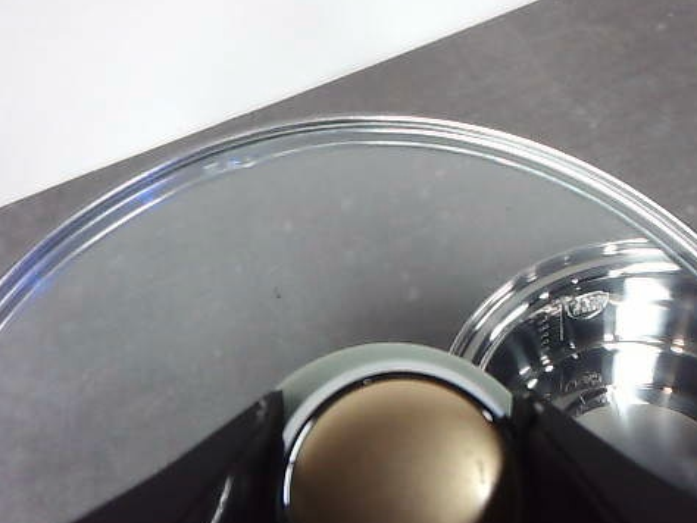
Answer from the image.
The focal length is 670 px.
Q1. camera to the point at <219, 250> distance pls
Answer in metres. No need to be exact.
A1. 0.68 m

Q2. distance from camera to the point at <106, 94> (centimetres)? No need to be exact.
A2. 76 cm

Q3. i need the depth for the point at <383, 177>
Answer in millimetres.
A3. 687 mm

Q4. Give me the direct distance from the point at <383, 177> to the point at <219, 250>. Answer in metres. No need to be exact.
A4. 0.18 m

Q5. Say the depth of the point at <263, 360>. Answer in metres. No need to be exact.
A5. 0.58 m

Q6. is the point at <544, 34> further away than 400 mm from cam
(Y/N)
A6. Y

